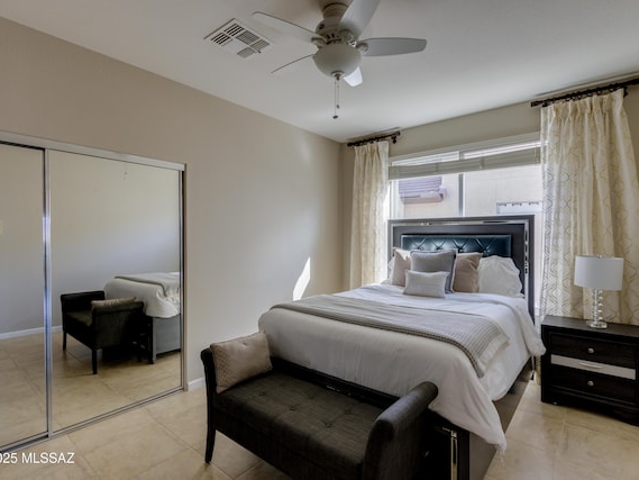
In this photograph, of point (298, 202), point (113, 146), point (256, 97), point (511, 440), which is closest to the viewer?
point (511, 440)

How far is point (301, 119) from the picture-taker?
12.9 ft

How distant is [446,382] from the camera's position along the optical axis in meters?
1.64

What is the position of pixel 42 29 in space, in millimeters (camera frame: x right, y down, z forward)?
(-1845, -1402, 2318)

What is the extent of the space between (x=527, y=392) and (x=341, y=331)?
2055 millimetres

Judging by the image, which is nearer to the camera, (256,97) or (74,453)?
(74,453)

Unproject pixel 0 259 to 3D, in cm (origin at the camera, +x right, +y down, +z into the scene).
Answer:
(-213, 13, 234)

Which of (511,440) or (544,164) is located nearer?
(511,440)

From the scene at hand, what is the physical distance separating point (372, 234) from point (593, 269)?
7.90 feet

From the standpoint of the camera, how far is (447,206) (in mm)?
3987

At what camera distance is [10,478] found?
202 cm

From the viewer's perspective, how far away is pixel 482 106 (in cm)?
343

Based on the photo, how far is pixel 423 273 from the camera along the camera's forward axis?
10.3 ft

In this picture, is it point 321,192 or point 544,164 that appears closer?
point 544,164

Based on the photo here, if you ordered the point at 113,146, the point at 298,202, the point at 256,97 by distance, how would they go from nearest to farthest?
the point at 113,146
the point at 256,97
the point at 298,202

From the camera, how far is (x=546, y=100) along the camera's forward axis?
123 inches

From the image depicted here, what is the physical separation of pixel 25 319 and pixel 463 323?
9.78 feet

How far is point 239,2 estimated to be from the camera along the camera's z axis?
6.56ft

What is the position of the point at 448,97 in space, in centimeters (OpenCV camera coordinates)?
(128, -141, 323)

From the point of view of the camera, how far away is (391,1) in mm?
1925

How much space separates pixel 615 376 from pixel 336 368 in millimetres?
2168

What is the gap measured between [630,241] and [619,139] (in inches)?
33.8

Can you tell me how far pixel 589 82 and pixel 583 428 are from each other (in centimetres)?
285
